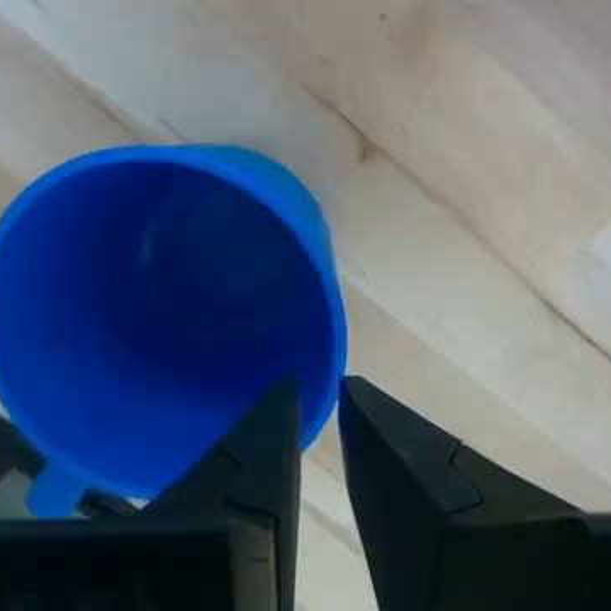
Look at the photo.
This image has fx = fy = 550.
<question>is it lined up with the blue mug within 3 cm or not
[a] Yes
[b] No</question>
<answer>b</answer>
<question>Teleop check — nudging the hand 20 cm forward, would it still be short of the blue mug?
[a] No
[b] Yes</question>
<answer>a</answer>
